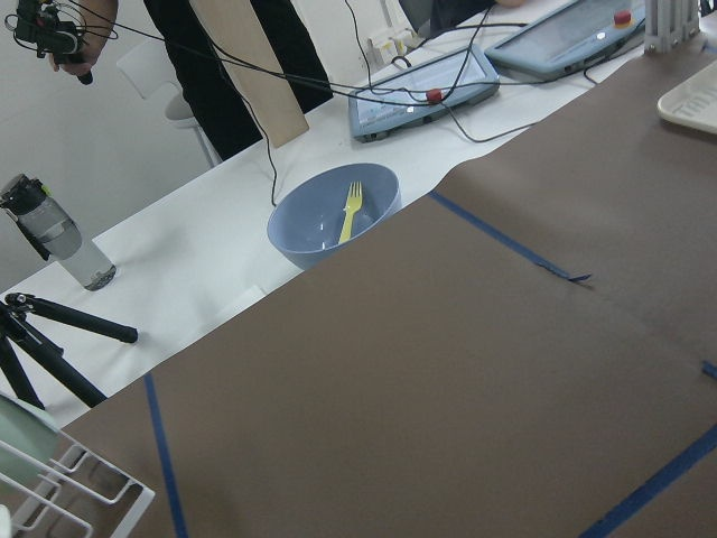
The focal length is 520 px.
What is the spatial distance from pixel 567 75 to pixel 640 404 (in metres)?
0.723

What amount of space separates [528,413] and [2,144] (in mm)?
2242

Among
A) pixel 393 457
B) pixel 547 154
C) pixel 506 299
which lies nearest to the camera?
pixel 393 457

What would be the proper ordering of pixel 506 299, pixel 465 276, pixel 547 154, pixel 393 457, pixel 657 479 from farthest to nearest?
pixel 547 154, pixel 465 276, pixel 506 299, pixel 393 457, pixel 657 479

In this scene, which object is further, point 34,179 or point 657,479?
point 34,179

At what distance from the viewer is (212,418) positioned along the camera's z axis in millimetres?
503

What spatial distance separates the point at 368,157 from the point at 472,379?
62.3cm

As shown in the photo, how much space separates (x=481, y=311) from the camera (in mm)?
480

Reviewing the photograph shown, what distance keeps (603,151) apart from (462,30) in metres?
0.765

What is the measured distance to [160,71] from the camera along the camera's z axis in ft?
5.703

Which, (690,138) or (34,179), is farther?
(34,179)

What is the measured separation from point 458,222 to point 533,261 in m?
0.108

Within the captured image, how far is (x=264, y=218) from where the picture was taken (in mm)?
947

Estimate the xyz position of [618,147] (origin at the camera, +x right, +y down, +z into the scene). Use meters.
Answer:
(0.287, -0.138, 0.575)

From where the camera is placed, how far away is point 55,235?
0.904 meters

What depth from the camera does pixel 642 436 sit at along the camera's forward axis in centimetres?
35.2

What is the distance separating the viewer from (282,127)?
1.127 meters

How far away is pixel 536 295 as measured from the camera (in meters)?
0.470

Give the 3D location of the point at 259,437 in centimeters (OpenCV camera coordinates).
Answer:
(-8.9, 14.9, 46.7)

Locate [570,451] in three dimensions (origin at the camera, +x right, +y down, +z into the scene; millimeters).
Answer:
(147, 125, 362)

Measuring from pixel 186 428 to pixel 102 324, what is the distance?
1.123 feet

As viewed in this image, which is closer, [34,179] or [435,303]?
[435,303]

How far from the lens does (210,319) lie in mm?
786
